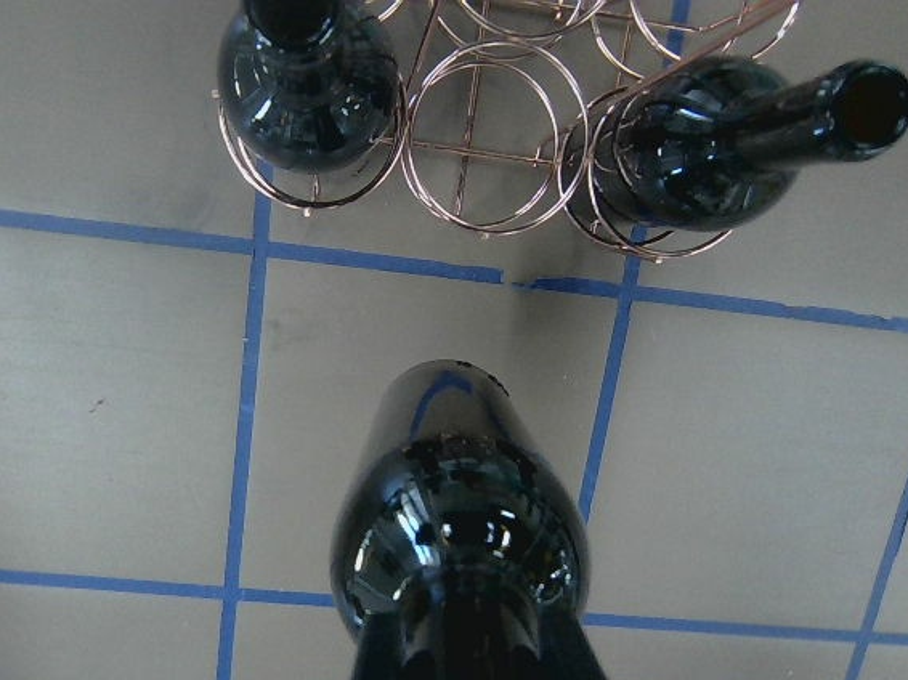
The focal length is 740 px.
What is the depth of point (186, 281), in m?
0.462
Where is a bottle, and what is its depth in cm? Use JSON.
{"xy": [307, 72], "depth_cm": 22.5}
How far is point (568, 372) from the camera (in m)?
0.494
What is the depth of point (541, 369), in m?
0.492
